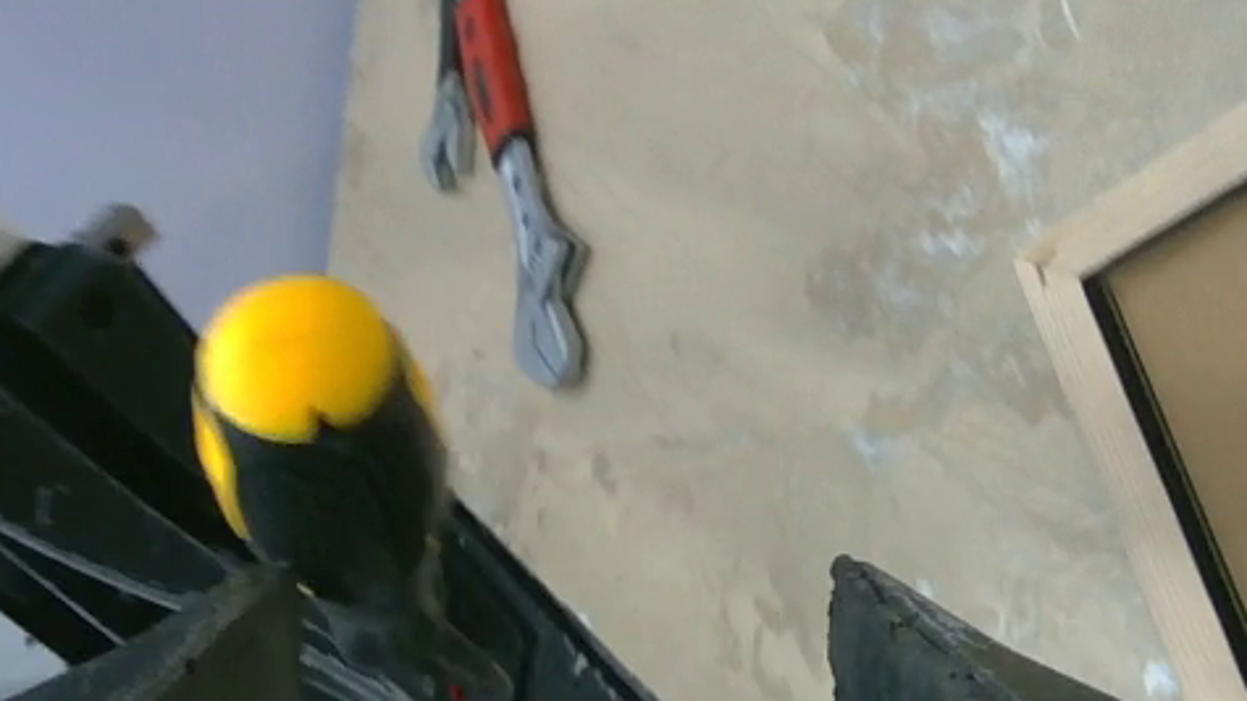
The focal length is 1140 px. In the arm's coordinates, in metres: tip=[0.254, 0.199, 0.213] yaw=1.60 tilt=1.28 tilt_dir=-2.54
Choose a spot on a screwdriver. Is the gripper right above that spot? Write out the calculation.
Screwdriver: pixel (324, 455)
Spot straight below the gripper: (565, 587)
Error right in the picture ~ 0.012 m (measured in the arm's xy plane; from this camera angle, the point appears left of the landing spot)
Error up in the picture ~ 0.016 m
Picture right, in the arm's axes = (cos(yaw), sin(yaw)) = (cos(1.60), sin(1.60)) = (-0.029, 1.000)
Picture up, in the arm's axes = (-sin(yaw), cos(yaw)) = (-1.000, -0.029)
Move = error right * picture right + error up * picture up = 0.012 * (-0.029, 1.000) + 0.016 * (-1.000, -0.029) = (-0.016, 0.012) m
Goal = tip + move = (0.254, 0.199) + (-0.016, 0.012) = (0.238, 0.211) m
Distance to move = sqrt((-0.016)**2 + 0.012**2) = 0.02000 m
Lined up (within 0.02 m)? 0.02000 >= 0.02, so no
